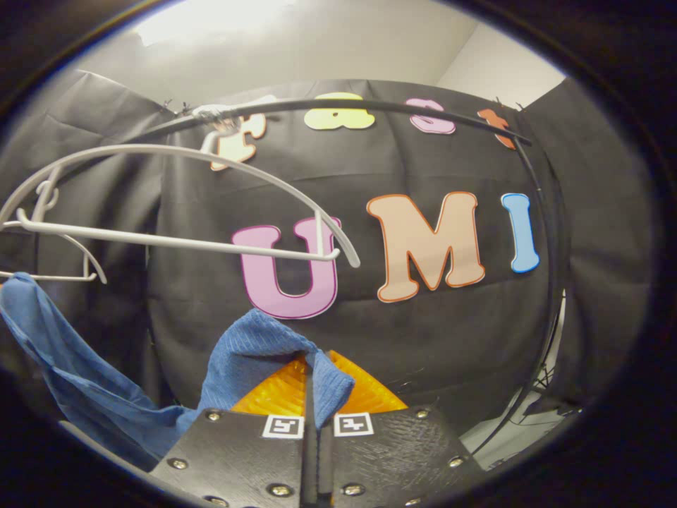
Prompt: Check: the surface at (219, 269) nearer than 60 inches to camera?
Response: yes

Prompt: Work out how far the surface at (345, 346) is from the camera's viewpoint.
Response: Maybe 56.4 centimetres.

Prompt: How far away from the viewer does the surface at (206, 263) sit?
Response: That's 57.9 centimetres.

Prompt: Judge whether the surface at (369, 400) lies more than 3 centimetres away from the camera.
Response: yes

